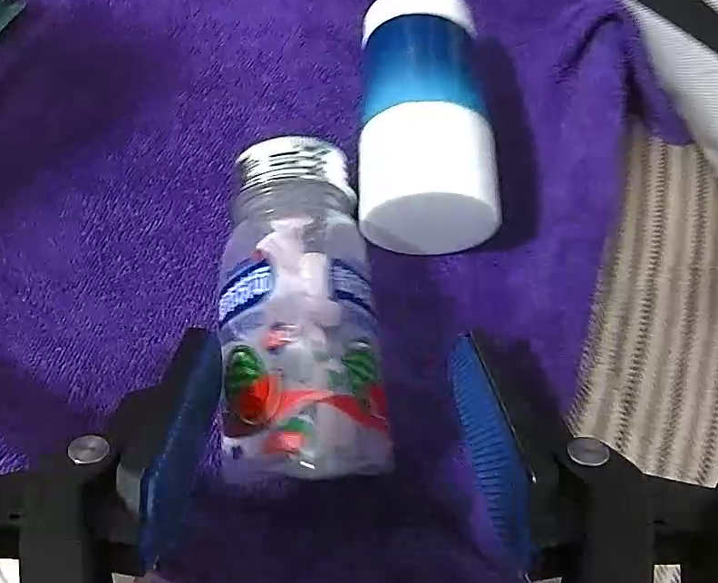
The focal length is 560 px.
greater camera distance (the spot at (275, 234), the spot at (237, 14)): The spot at (237, 14).
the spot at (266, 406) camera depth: 4.3 inches.
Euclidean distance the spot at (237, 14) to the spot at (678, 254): 7.1 inches.
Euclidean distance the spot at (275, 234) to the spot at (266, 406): 1.5 inches.
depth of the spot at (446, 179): 5.0 inches.
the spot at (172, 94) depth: 6.8 inches.
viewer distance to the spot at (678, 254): 6.5 inches.
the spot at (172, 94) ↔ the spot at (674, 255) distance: 7.0 inches.
